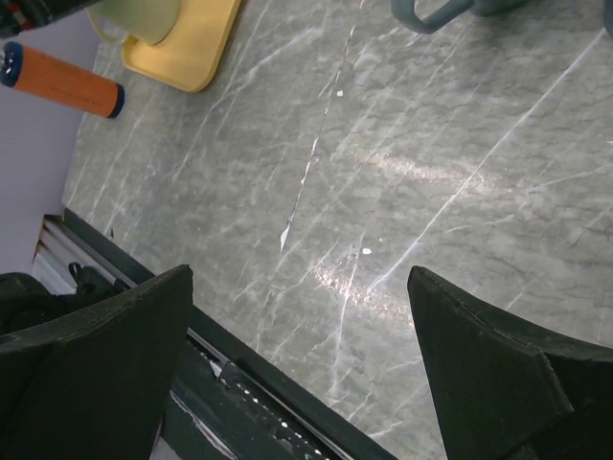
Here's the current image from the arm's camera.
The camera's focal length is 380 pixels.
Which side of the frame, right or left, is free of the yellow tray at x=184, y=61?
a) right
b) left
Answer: a
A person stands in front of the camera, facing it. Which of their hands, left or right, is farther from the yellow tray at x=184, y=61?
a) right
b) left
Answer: b
